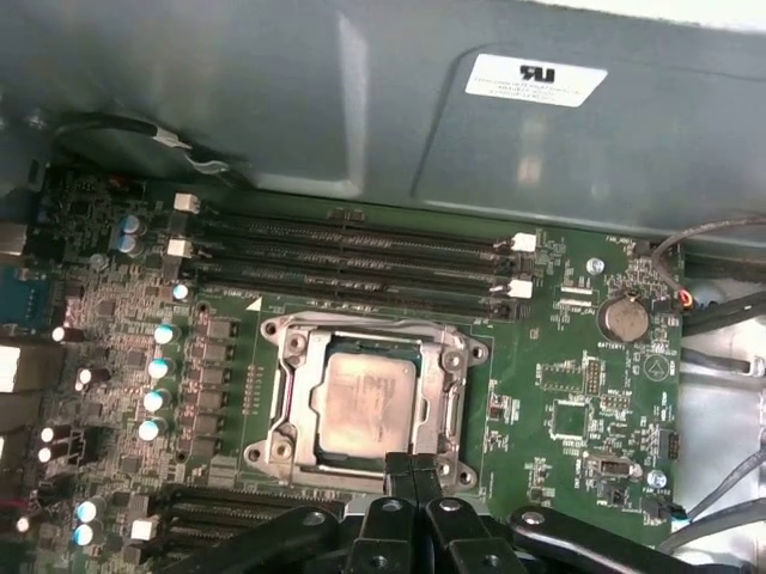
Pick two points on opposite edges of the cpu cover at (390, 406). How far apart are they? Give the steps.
Actual span ≈ 8.4 cm
Edges: (273, 394), (463, 414)
Span in pixels = √((463 - 273)² + (414 - 394)²) = 191 px
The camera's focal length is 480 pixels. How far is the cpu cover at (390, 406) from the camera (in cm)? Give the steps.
Distance = focal length · actual span / span in pixels = 480 · 8.4 / 191 = 21.1 cm
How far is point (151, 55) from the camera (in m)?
0.127
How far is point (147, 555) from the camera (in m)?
0.190
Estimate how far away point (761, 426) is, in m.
0.232
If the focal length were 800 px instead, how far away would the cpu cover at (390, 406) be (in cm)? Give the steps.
Distance = focal length · actual span / span in pixels = 800 · 8.4 / 191 = 35.2 cm
